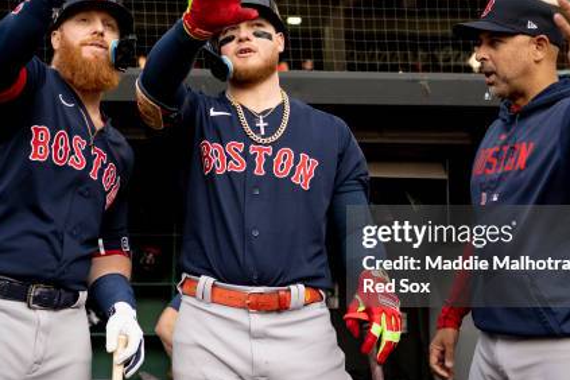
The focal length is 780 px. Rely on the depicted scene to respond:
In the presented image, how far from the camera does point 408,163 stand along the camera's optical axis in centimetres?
682

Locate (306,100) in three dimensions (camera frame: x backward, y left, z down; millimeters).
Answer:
(-5579, -155, -646)

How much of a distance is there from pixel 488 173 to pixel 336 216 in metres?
0.59

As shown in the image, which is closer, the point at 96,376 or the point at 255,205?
the point at 255,205

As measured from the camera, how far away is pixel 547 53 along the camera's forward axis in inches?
114

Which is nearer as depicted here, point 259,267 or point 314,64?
point 259,267

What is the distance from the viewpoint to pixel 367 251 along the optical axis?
2.73 metres

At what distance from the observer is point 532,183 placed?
2.66 metres

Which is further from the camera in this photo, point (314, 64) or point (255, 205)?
point (314, 64)

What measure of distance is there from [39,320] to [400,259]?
10.0 feet

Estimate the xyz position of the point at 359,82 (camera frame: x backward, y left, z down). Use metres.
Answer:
(-5.62, -0.54, -0.78)

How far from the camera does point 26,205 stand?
8.29 feet

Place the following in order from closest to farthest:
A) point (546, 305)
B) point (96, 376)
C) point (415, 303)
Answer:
point (546, 305) → point (415, 303) → point (96, 376)

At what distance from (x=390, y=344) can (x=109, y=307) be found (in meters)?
0.98

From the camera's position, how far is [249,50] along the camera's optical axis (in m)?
2.74

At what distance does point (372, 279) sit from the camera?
2.66m

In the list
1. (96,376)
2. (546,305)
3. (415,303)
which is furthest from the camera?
(96,376)

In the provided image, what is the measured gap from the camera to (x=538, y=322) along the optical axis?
2525 millimetres

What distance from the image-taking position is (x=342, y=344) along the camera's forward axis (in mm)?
7111

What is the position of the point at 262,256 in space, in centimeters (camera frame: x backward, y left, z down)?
(-255, 8, 22)

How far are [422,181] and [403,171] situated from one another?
49cm

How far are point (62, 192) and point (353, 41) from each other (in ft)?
18.3

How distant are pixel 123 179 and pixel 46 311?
60 cm
